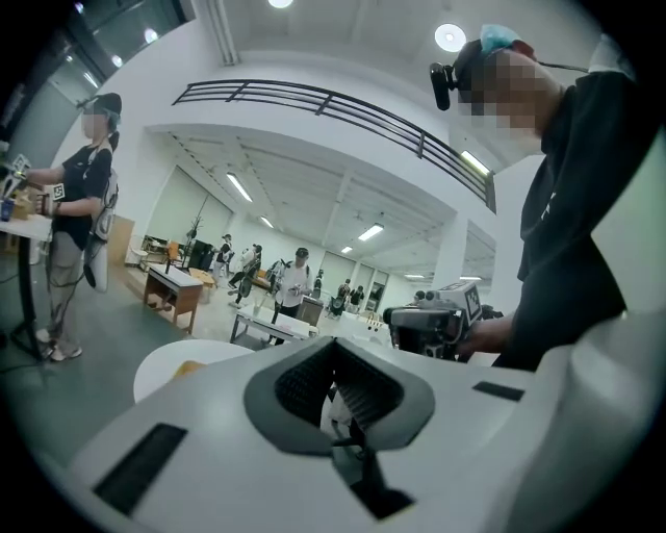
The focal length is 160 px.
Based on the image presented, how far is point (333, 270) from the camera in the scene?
4711mm

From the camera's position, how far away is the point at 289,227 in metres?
4.82

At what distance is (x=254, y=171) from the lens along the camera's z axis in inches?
109.00

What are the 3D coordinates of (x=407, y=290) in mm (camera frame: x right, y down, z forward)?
(2343, 844, 4576)

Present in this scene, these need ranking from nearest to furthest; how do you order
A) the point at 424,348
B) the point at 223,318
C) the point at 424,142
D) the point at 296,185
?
the point at 424,348
the point at 424,142
the point at 223,318
the point at 296,185

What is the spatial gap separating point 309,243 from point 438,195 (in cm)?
396.5

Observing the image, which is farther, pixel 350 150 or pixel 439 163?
pixel 439 163

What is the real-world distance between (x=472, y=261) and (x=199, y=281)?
535.3 cm

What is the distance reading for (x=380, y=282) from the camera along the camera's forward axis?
4.52 metres

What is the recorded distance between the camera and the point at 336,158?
160.5cm

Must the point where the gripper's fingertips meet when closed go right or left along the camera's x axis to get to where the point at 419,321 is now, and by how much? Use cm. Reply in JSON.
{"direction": "right", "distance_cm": 11.2}

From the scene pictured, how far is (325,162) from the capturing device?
6.840ft

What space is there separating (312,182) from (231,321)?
2.83 m

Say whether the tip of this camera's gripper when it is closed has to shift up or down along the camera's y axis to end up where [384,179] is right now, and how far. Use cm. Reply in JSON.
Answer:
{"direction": "up", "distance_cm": 104.2}

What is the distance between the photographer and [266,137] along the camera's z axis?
1.52 meters

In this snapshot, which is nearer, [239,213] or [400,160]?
[400,160]

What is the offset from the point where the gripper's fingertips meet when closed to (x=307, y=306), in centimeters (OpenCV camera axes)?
(-57.5, 94.3, 345.8)

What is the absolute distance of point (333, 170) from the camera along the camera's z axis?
218.4 cm

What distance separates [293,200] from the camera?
3616 mm

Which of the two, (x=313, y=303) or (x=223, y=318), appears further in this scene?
(x=313, y=303)

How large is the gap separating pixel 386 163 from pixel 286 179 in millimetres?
2024

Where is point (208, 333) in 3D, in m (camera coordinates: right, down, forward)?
(-1.634, 0.929, 1.677)

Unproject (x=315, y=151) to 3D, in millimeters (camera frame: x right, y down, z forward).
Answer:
(-184, -1292, 1580)

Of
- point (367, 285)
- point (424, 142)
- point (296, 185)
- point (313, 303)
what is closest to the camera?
point (424, 142)

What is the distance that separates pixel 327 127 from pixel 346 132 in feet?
0.76

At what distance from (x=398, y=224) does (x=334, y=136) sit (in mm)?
2120

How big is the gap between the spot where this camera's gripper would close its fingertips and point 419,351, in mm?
187
